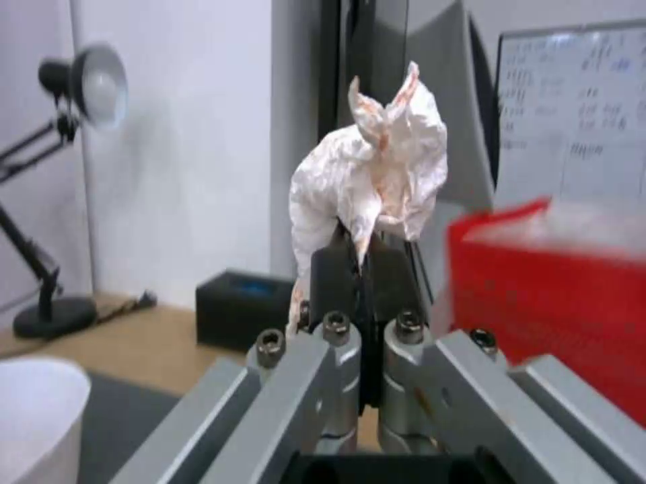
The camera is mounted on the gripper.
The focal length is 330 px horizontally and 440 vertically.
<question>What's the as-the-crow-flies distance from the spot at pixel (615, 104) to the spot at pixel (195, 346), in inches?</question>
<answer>104.6</answer>
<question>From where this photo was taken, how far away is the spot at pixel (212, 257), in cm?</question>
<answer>78.8</answer>
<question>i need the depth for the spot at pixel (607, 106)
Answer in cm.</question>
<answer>207.3</answer>
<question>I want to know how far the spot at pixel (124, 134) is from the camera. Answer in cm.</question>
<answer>80.8</answer>
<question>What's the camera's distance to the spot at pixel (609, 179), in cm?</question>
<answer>213.6</answer>
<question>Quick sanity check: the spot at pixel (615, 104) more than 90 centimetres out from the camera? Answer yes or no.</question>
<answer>yes</answer>
